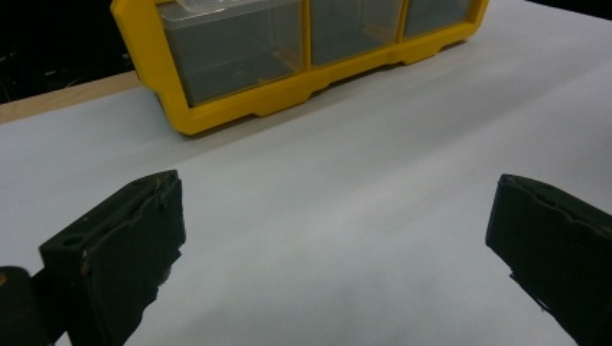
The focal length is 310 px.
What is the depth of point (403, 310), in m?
0.166
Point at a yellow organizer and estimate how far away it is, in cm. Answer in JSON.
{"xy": [234, 61], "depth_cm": 25.7}
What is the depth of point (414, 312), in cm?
16.5
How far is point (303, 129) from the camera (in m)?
0.283
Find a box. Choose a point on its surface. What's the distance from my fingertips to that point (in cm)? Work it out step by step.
Where the fingertips would meet: pixel (332, 194), depth: about 11.4 cm
Box: pixel (234, 41), depth: about 24.5 cm
Ahead = object depth - fingertip depth = 24.5 - 11.4 = 13.1 cm
Right of the fingertips: about -6.6 cm
Down from the fingertips: about -11.2 cm
Straight-line distance = sqrt(ahead^2 + right^2 + down^2) = sqrt(13.1^2 + (-6.6)^2 + (-11.2)^2) = 18.5 cm
